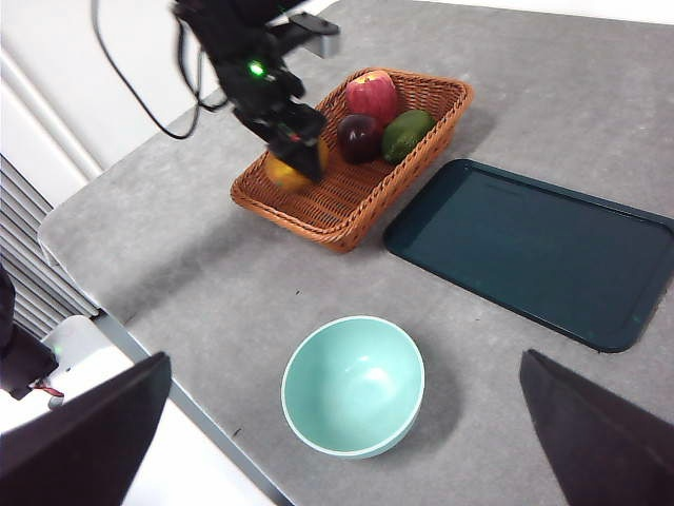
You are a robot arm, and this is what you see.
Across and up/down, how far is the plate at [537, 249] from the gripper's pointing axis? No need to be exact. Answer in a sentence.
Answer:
Aligning the claw with the plate at [537, 249] in the gripper's own frame takes 0.19 m to the right and 0.10 m down.
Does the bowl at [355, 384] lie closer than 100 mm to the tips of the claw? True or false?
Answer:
False
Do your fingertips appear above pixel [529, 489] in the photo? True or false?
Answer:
True.
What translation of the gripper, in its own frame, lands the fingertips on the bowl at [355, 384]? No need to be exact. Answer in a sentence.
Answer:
Measured from the fingertips in the end effector's frame, the bowl at [355, 384] lies 0.01 m to the right, 0.20 m down and 0.26 m forward.
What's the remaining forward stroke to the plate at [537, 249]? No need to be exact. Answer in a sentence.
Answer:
The fingertips would draw level with the plate at [537, 249] after a forward move of 0.35 m.
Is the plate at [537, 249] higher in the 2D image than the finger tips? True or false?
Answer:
True.
